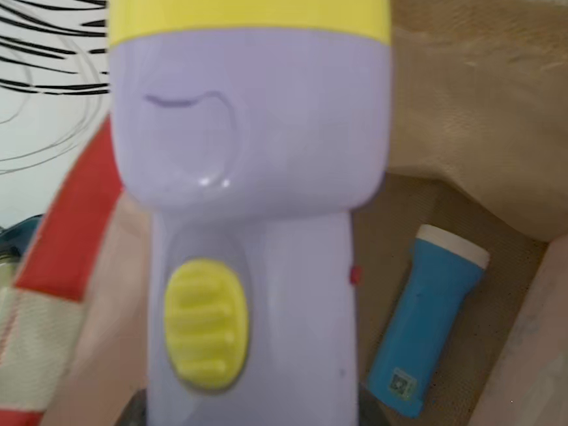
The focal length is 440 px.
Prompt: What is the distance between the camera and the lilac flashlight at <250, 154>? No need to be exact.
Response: ~0.06 metres.

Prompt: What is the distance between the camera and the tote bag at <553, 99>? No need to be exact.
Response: ~0.16 metres.

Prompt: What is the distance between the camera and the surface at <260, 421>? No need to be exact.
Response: ~0.07 metres.

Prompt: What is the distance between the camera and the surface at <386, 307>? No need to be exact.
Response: ~0.34 metres.

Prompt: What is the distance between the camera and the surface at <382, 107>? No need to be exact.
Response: ~0.07 metres.

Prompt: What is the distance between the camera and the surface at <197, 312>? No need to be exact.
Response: ~0.07 metres.

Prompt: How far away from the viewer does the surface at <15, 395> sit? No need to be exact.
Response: ~0.16 metres.

